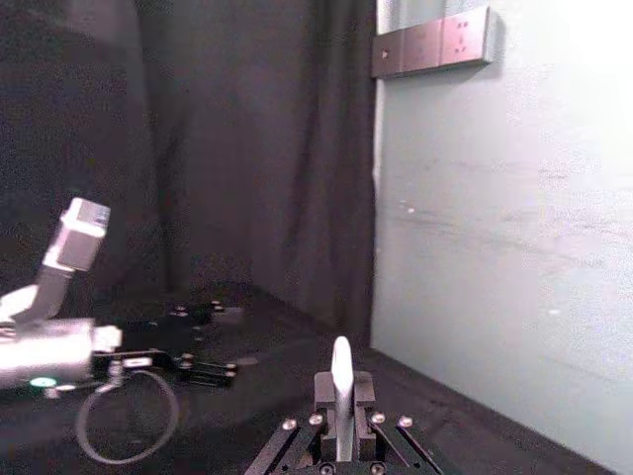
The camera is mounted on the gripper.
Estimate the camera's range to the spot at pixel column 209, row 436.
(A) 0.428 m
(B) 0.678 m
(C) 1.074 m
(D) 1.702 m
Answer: A
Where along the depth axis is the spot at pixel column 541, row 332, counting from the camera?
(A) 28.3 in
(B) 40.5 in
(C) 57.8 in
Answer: A
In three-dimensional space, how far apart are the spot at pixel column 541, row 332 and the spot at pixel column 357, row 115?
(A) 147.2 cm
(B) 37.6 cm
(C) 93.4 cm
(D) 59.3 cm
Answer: D
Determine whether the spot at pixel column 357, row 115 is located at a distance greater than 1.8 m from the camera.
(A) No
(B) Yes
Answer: A
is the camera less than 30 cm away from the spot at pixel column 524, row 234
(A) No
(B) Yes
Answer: A
